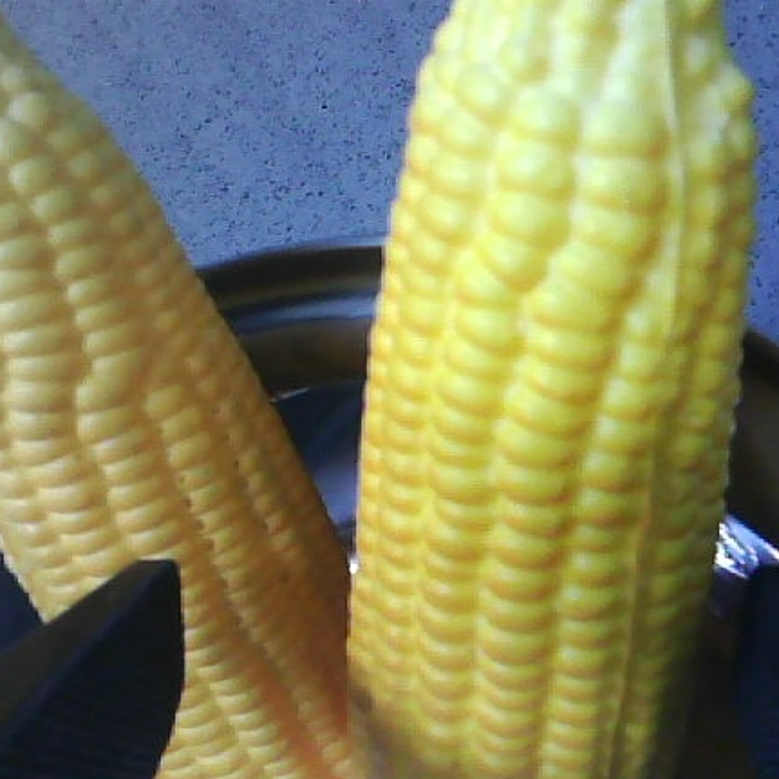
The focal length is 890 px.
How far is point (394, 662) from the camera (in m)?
0.116
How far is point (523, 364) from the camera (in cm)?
9.3
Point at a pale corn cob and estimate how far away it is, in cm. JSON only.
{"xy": [552, 389], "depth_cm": 9.3}
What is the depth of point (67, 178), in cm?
11.3
